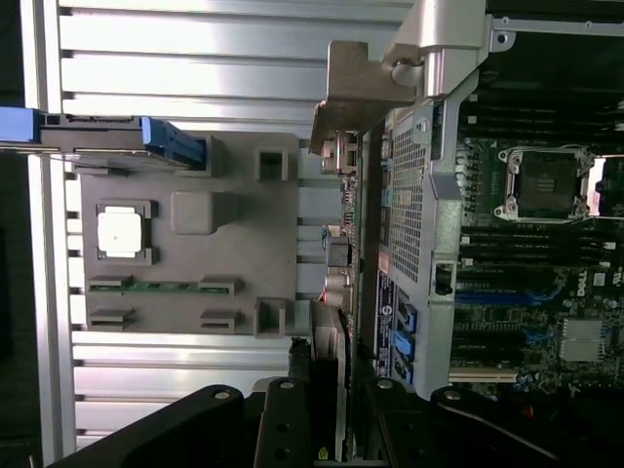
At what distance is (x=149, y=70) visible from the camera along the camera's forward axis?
380mm

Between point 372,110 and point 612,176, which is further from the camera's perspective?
point 612,176

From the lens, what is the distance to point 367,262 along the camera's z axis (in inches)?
15.37

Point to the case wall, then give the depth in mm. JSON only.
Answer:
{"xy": [414, 195], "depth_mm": 276}

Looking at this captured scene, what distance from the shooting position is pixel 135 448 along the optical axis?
0.076 metres

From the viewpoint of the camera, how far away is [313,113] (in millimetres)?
389

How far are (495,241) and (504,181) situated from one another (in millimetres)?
60

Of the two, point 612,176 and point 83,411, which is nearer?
point 612,176

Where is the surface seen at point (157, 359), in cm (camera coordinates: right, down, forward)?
(-16.7, 13.1, 41.5)

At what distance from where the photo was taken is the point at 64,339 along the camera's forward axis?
0.407m

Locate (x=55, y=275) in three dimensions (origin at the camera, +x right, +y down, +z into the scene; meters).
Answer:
(-0.270, 0.039, 0.401)

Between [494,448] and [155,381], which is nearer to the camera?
[494,448]

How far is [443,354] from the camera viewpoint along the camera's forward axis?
0.242 m

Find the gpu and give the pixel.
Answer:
(341, 257)

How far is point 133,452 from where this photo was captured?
2.97 inches

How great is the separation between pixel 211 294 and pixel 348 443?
11.81 inches

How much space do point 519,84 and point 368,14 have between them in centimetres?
16.0

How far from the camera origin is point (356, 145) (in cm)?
13.9

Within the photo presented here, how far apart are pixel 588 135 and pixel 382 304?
0.866 ft

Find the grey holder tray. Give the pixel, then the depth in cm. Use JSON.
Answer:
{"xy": [195, 284], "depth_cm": 38.9}
